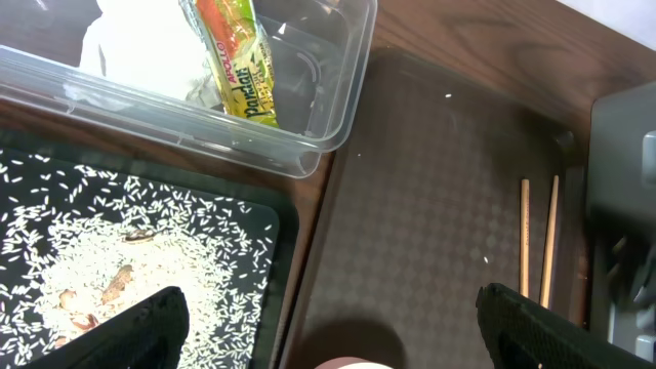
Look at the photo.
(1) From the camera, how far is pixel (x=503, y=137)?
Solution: 38.1 centimetres or so.
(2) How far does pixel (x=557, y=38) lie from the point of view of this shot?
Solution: 43.1 centimetres, roughly.
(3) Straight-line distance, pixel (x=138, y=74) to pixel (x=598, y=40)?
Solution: It comes to 56.5 centimetres.
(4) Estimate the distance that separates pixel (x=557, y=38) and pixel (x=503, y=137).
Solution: Somewhere around 17.5 centimetres.
